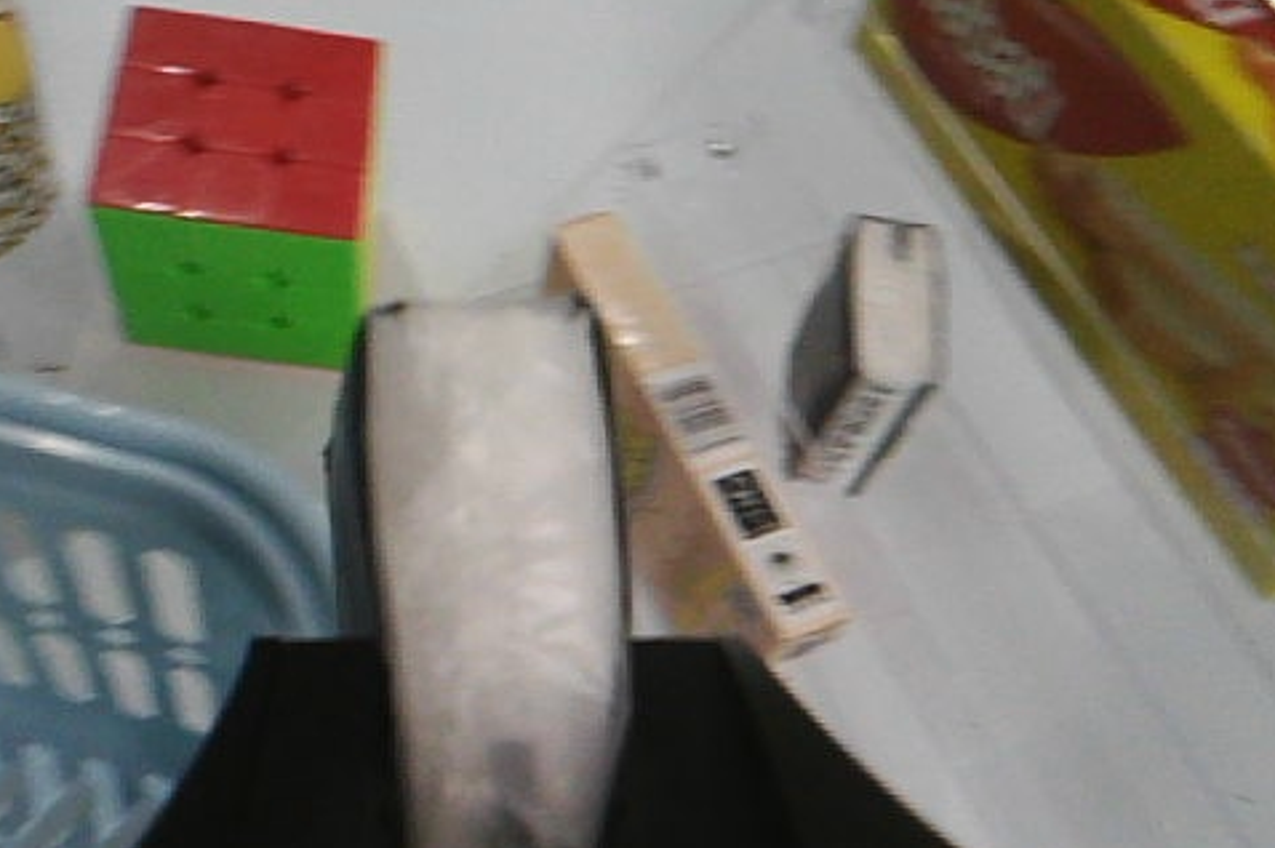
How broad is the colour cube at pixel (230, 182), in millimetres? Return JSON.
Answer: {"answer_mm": 87}
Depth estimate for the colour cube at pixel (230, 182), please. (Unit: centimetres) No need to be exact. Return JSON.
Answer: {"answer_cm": 42}
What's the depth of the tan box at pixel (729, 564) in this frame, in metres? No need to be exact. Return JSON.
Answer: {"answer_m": 0.39}
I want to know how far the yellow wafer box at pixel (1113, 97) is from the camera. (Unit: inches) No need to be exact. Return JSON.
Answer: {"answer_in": 13}
